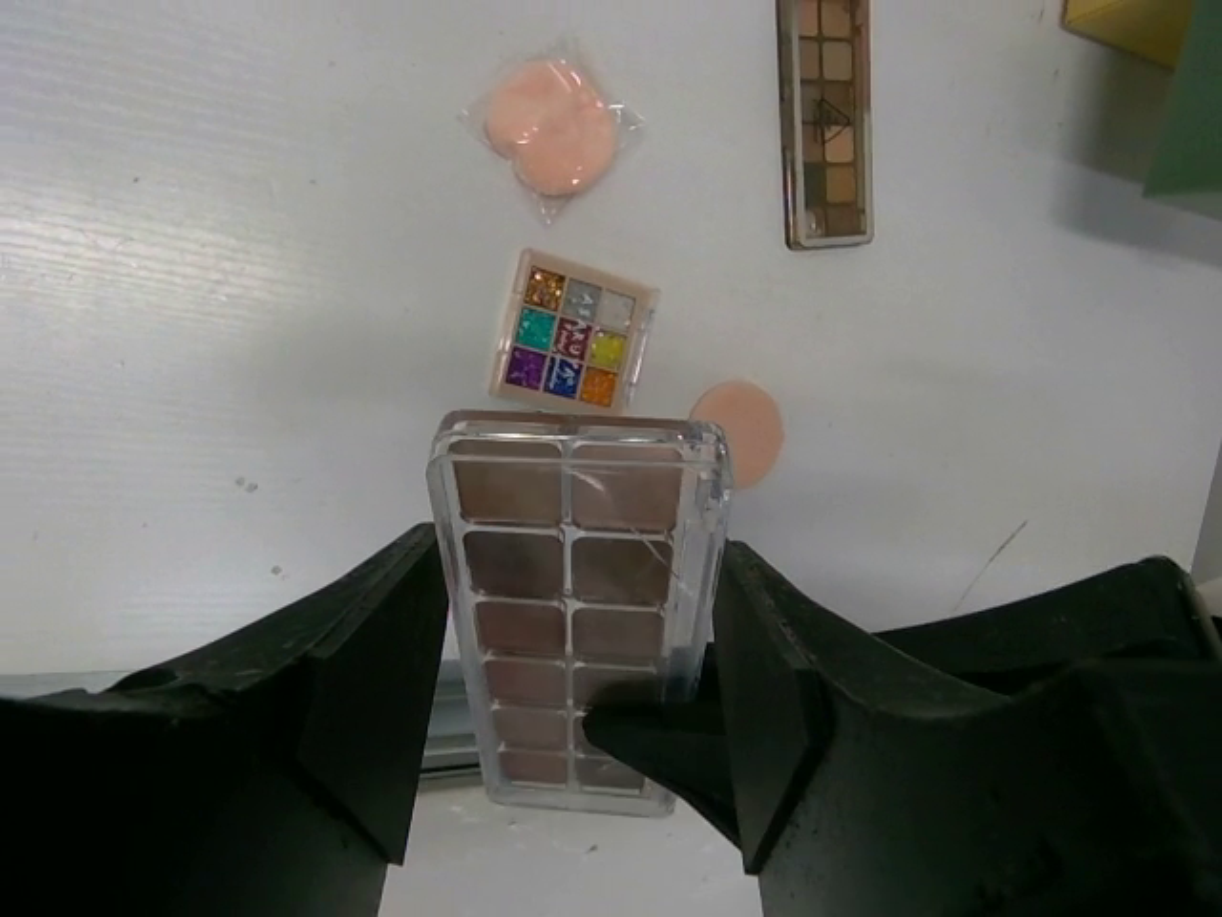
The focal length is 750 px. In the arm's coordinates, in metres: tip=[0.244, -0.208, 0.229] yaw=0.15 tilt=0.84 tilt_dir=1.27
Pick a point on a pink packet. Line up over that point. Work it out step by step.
Pink packet: pixel (550, 125)
Going straight down, the gripper lands at: (580, 549)
Offset right in the image ≈ 0.070 m, after correcting for the viewing angle (in raw pixels, the point is left of the landing spot)
Offset up in the image ≈ 0.140 m
Image right, in the arm's axes = (cos(yaw), sin(yaw)) = (cos(0.15), sin(0.15)) = (0.989, 0.149)
Image up, in the arm's axes = (-sin(yaw), cos(yaw)) = (-0.149, 0.989)
Move = offset right · image right + offset up · image up = 0.070 · (0.989, 0.149) + 0.140 · (-0.149, 0.989) = (0.048, 0.149) m
Goal = tip + move = (0.244, -0.208) + (0.048, 0.149) = (0.292, -0.059) m
Distance to move = √(0.048² + 0.149²) = 0.157 m
Lined up to begin with (within 0.02 m)? 0.157 ≥ 0.02, so no
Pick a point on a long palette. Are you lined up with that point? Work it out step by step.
Long palette: pixel (575, 501)
Going straight down, the gripper lands at: (580, 549)
Offset right in the image ≈ -0.005 m
Offset up in the image ≈ 0.013 m
Image right, in the arm's axes = (cos(yaw), sin(yaw)) = (cos(0.15), sin(0.15)) = (0.989, 0.149)
Image up, in the arm's axes = (-sin(yaw), cos(yaw)) = (-0.149, 0.989)
Move = offset right · image right + offset up · image up = -0.005 · (0.989, 0.149) + 0.013 · (-0.149, 0.989) = (-0.007, 0.012) m
Goal = tip + move = (0.244, -0.208) + (-0.007, 0.012) = (0.237, -0.196) m
Distance to move = √((-0.007)² + 0.012²) = 0.014 m
Lined up (within 0.02 m)? 0.014 < 0.02, so yes
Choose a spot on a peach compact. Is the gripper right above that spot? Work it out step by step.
Peach compact: pixel (743, 430)
Going straight down, the gripper lands at: (580, 549)
Offset right in the image ≈ 0.185 m
Offset up in the image ≈ -0.004 m
Image right, in the arm's axes = (cos(yaw), sin(yaw)) = (cos(0.15), sin(0.15)) = (0.989, 0.149)
Image up, in the arm's axes = (-sin(yaw), cos(yaw)) = (-0.149, 0.989)
Move = offset right · image right + offset up · image up = 0.185 · (0.989, 0.149) + (-0.004) · (-0.149, 0.989) = (0.184, 0.024) m
Goal = tip + move = (0.244, -0.208) + (0.184, 0.024) = (0.428, -0.184) m
Distance to move = √(0.184² + 0.024²) = 0.186 m
Lined up (within 0.02 m)? 0.186 ≥ 0.02, so no
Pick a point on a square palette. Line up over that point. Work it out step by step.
Square palette: pixel (569, 331)
Going straight down, the gripper lands at: (580, 549)
Offset right in the image ≈ 0.082 m
Offset up in the image ≈ 0.048 m
Image right, in the arm's axes = (cos(yaw), sin(yaw)) = (cos(0.15), sin(0.15)) = (0.989, 0.149)
Image up, in the arm's axes = (-sin(yaw), cos(yaw)) = (-0.149, 0.989)
Move = offset right · image right + offset up · image up = 0.082 · (0.989, 0.149) + 0.048 · (-0.149, 0.989) = (0.074, 0.060) m
Goal = tip + move = (0.244, -0.208) + (0.074, 0.060) = (0.318, -0.148) m
Distance to move = √(0.074² + 0.060²) = 0.095 m
Lined up to begin with (within 0.02 m)? 0.095 ≥ 0.02, so no
